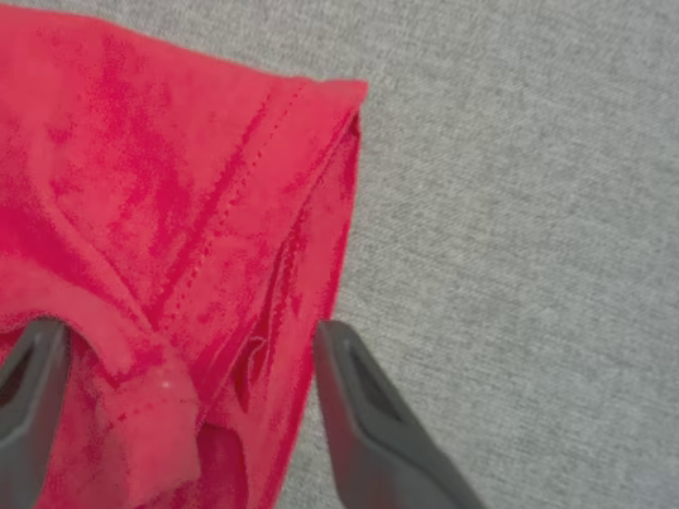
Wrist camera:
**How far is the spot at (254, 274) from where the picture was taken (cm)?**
12.7 cm.

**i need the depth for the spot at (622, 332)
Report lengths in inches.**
6.4 in.

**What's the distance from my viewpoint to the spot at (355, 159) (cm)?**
15.5 cm.

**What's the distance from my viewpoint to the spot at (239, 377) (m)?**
0.129 m.

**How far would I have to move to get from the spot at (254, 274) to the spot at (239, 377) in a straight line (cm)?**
2.2 cm.

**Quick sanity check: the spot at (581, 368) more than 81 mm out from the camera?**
Yes.

